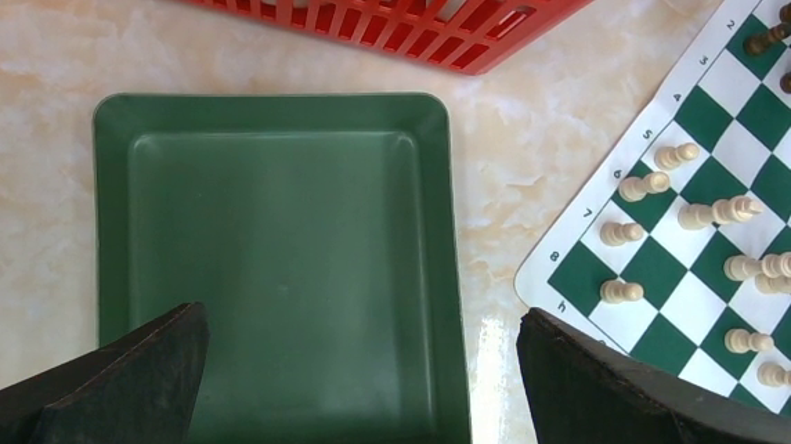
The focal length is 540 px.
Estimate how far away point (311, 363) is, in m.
0.325
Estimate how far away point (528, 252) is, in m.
0.352
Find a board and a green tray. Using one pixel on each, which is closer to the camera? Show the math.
Board: at (722, 100), depth ~ 38.1 cm
Green tray: at (291, 213), depth ~ 33.2 cm
Compare the depths: 33.2 < 38.1
Closer: green tray
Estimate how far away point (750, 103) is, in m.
0.384
